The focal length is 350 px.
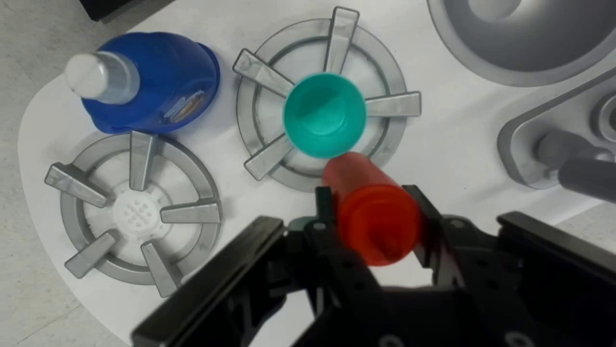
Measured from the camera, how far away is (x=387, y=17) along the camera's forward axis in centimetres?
26.1

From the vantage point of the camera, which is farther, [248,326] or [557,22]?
[557,22]

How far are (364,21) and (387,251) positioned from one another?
186mm

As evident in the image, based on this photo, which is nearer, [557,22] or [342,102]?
[342,102]

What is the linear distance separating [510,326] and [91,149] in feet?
0.99

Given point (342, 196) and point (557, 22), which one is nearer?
point (342, 196)

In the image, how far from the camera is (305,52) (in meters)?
0.26

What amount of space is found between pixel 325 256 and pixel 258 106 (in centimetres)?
19.5

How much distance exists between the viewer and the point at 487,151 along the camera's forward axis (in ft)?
0.91

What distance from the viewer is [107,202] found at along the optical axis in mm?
280

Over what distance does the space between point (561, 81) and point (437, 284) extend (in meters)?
0.22

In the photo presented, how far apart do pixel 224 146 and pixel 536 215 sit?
0.26 meters

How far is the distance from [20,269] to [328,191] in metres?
0.97

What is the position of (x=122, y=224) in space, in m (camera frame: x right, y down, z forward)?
(-0.153, 0.041, 0.292)

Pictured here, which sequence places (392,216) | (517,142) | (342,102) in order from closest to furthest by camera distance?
1. (392,216)
2. (342,102)
3. (517,142)

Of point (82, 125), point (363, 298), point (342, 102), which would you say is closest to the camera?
point (363, 298)

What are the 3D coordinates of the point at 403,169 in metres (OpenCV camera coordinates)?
(0.076, -0.003, 0.283)

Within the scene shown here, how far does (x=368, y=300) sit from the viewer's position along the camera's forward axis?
8.2 centimetres

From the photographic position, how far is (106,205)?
280 millimetres

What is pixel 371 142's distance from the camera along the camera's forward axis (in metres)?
0.28

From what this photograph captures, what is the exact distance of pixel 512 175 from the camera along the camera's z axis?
0.28m

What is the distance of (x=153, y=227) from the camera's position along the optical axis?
0.957ft

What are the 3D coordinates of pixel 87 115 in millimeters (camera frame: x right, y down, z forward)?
(-178, -47, 285)
